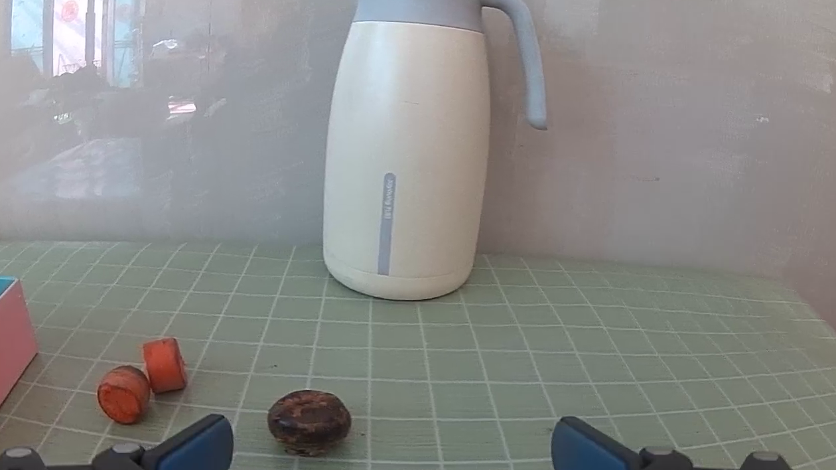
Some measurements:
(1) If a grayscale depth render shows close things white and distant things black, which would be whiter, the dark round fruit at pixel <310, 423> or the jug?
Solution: The dark round fruit
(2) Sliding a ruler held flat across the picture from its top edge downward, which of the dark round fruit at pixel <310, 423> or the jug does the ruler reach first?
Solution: The jug
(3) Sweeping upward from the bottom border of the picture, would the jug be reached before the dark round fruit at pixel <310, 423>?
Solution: No
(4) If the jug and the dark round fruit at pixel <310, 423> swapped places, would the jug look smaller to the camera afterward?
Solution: No
